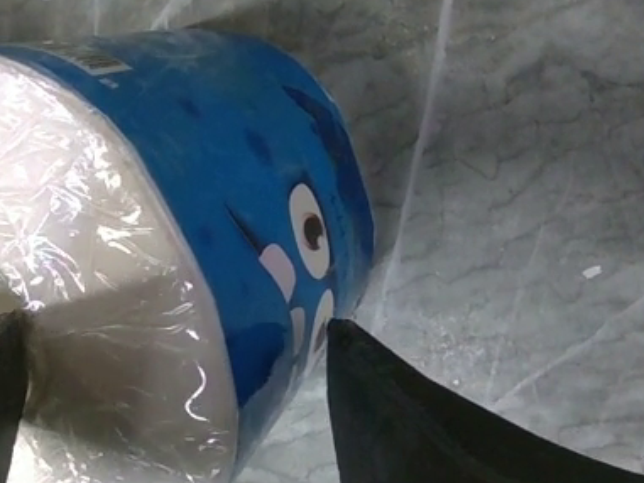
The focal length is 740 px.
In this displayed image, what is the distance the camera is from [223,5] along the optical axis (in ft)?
0.683

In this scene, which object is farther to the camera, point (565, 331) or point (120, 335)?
point (565, 331)

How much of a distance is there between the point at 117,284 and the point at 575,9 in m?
0.129

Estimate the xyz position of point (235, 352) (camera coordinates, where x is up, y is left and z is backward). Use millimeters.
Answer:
(-18, 15, -122)

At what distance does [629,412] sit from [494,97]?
3.53 inches

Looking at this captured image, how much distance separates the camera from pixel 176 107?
134 mm

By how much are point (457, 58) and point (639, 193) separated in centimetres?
5.4

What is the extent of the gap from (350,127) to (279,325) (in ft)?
0.276

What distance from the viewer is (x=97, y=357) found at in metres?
0.124

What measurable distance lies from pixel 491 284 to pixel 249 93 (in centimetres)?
8.8

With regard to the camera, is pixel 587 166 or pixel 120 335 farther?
pixel 587 166

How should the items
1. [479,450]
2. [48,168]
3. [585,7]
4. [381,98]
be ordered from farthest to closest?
[381,98]
[585,7]
[48,168]
[479,450]

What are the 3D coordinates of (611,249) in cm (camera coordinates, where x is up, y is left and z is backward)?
(-0.2, -7.0, -19.5)

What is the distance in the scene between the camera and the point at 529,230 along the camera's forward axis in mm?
200

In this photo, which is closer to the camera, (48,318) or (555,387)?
(48,318)

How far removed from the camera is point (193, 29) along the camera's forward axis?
0.695 ft

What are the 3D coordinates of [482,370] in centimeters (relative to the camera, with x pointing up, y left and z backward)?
(-3.6, -4.4, -21.5)

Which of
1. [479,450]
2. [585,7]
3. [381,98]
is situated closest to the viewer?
[479,450]

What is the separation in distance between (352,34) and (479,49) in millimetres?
33

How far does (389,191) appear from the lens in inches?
8.21

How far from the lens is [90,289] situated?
12.0cm

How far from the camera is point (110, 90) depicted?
12.2 centimetres

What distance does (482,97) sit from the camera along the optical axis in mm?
195
